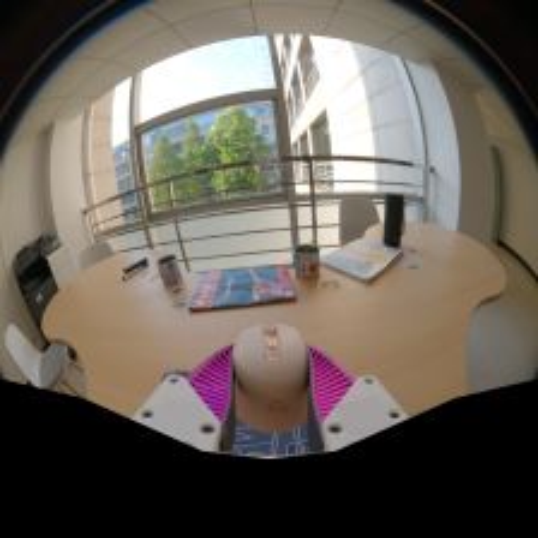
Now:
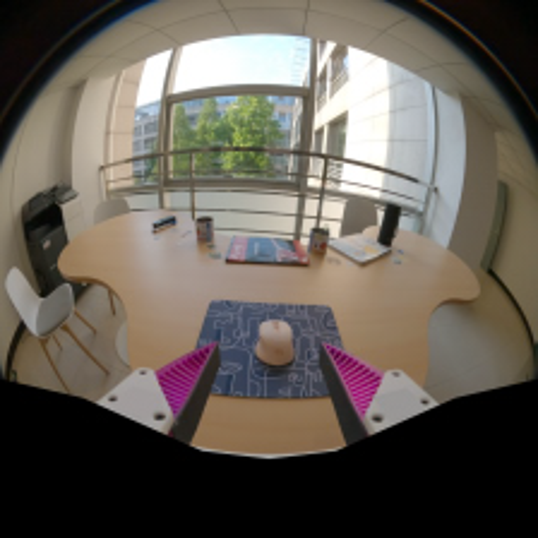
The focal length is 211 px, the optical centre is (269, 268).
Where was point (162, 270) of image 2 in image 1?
[122, 329]
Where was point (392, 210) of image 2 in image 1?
[394, 201]
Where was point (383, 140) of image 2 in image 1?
[367, 130]
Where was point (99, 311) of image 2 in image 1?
hidden
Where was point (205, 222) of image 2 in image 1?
[166, 262]
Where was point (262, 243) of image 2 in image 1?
[238, 277]
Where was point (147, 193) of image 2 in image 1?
[133, 231]
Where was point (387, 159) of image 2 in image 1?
[376, 149]
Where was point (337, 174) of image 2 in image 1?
[326, 175]
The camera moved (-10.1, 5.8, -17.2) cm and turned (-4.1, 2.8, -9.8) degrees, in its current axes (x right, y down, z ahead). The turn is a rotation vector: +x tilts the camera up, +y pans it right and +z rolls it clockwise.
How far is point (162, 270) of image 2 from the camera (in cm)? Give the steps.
Match in image 1: (122, 329)
Lens distortion: too large to triangulate
Depth ~ 61.6 cm
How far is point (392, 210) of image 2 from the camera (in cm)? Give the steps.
Match in image 1: (394, 201)
Lens distortion: too large to triangulate
Depth ~ 85.0 cm
